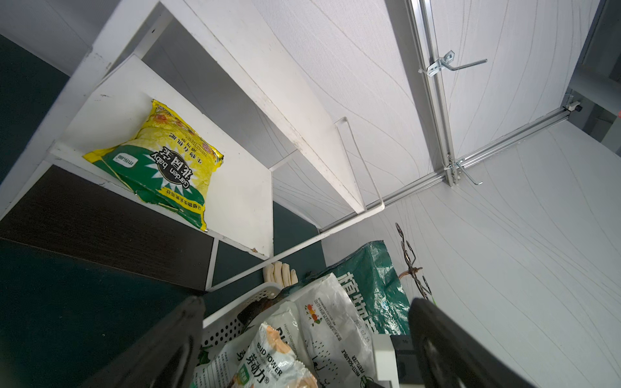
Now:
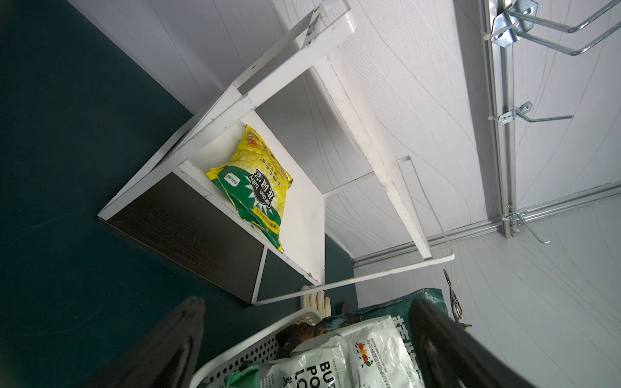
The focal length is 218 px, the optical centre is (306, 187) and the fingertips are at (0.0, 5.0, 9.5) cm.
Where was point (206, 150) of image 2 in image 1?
[92, 131]
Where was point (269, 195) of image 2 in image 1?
[184, 174]
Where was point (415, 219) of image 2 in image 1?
[341, 176]
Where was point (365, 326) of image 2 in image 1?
[312, 287]
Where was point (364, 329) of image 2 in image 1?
[311, 291]
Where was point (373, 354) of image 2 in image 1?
[321, 311]
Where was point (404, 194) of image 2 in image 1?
[334, 153]
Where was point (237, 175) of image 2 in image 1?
[133, 154]
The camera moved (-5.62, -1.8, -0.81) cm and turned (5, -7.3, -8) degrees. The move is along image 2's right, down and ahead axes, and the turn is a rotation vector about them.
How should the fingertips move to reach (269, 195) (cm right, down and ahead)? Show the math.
In image 1: (184, 174)
Lens distortion: small
Corrected for the turn = (184, 174) rotated by (-5, 7.3, 8) degrees = (220, 179)
Disparity in x = 220 − 269 = -49 px
Pixels from centre = 220 − 306 = -86 px
Depth = (focal length × move right − pixels from centre × move ahead) ÷ disparity = (218 × (-5.62) − (-86) × (-0.81)) ÷ (-49) = (-1225.16 − 69.66) ÷ (-49) = -1294.82 ÷ (-49) = 26.4 cm
Right of the camera = (x − centre x) × depth ÷ focal length = (269 − 306) × 26.4 ÷ 218 = -4.5 cm
Down from the camera = (y − centre y) × depth ÷ focal length = (195 − 187) × 26.4 ÷ 218 = 1.0 cm
From the fingertips = (right, down, depth) − fingertips = (-4.5, 1.0, 26.4) − (0.0, 5.0, 9.5) = (-4.5, -4.0, 16.9) cm
Between the fingers? no
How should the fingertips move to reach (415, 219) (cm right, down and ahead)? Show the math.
In image 1: (341, 176)
Lens distortion: small
Corrected for the turn = (341, 176) rotated by (-5, 7.3, 8) degrees = (370, 202)
Disparity in x = 370 − 415 = -45 px
Pixels from centre = 370 − 306 = 64 px
Depth = (focal length × move right − pixels from centre × move ahead) ÷ disparity = (218 × (-5.62) − 64 × (-0.81)) ÷ (-45) = (-1225.16 − (-51.84)) ÷ (-45) = -1173.32 ÷ (-45) = 26.1 cm
Right of the camera ≈ 13.0 cm
Down from the camera ≈ 3.6 cm
From the fingertips = (right, down, depth) − fingertips = (13.0, 3.6, 26.1) − (0.0, 5.0, 9.5) = (13.0, -1.4, 16.6) cm
Between the fingers? no
